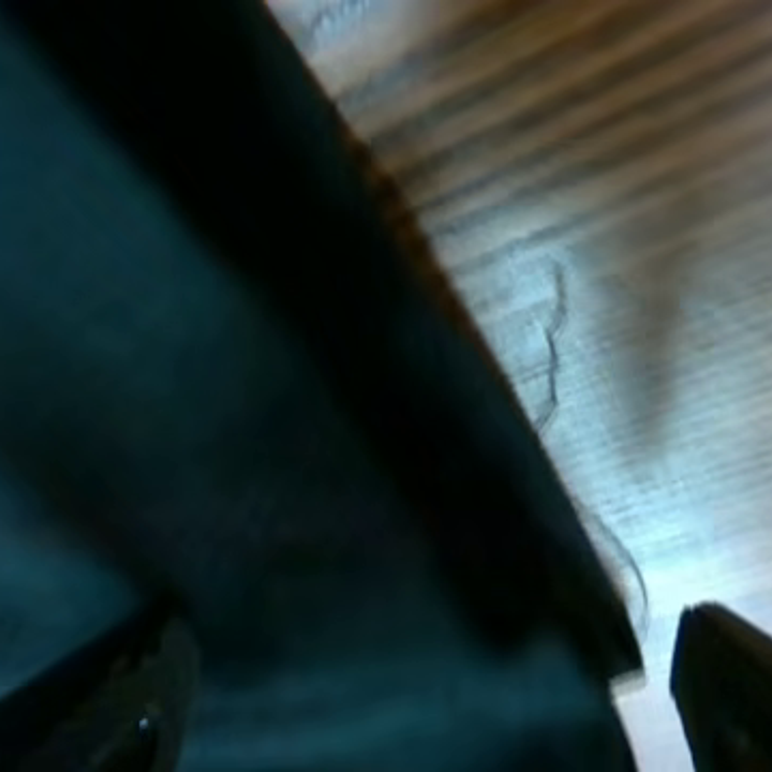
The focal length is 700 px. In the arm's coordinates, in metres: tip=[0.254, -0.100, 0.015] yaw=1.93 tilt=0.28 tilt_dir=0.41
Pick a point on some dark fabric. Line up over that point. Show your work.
Dark fabric: pixel (123, 389)
Going straight down, the gripper lands at: (431, 511)
Error right in the picture ≈ -0.042 m
Error up in the picture ≈ 0.025 m
Picture right, in the arm's axes = (cos(yaw), sin(yaw)) = (cos(1.93), sin(1.93)) = (-0.352, 0.936)
Picture up, in the arm's axes = (-sin(yaw), cos(yaw)) = (-0.936, -0.352)
Move = error right * picture right + error up * picture up = -0.042 * (-0.352, 0.936) + 0.025 * (-0.936, -0.352) = (-0.009, -0.048) m
New position = tip + move = (0.254, -0.100) + (-0.009, -0.048) = (0.245, -0.148) m
Length of the move = sqrt((-0.009)^2 + (-0.048)^2) = 0.049 m
Lined up to begin with (within 0.02 m)? 0.049 >= 0.02, so no
